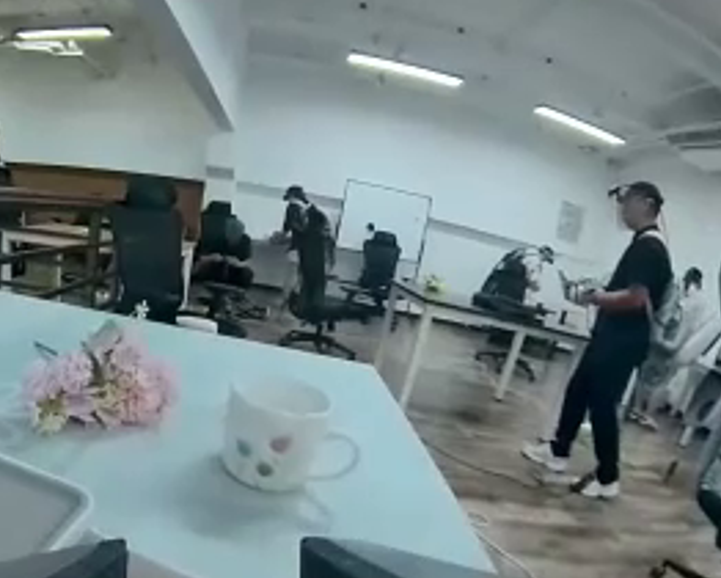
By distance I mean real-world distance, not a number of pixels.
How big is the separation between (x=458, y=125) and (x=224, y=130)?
9.914ft

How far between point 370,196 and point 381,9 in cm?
217.8

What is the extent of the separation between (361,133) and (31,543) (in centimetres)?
563.1

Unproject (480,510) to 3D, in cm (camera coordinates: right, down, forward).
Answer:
(62.8, 103.2, 191.1)

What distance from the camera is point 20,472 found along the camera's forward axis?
16.4 centimetres

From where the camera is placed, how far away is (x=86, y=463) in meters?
0.301

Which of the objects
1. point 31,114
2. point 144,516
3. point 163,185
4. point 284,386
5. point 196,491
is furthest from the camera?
point 31,114

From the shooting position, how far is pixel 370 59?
175.74 inches

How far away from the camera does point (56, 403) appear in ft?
1.080

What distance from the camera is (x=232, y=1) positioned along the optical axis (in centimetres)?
338.4

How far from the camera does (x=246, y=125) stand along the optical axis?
195.81 inches

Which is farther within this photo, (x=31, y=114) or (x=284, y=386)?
(x=31, y=114)

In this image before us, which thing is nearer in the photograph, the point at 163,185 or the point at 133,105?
the point at 163,185

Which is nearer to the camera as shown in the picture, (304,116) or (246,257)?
(246,257)

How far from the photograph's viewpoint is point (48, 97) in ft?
13.550

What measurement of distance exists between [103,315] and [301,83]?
506.9 cm

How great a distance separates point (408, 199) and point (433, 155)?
2.212ft

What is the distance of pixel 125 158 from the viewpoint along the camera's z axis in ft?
14.993

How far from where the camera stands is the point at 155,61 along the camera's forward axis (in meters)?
4.494

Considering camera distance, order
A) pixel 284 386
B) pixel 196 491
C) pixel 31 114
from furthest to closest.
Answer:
1. pixel 31 114
2. pixel 284 386
3. pixel 196 491

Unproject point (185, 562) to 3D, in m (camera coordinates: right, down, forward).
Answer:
(-0.116, 0.200, 0.243)

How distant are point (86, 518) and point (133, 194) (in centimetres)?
195.4

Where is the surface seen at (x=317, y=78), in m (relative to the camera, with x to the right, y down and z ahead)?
(-0.417, -2.660, 5.132)
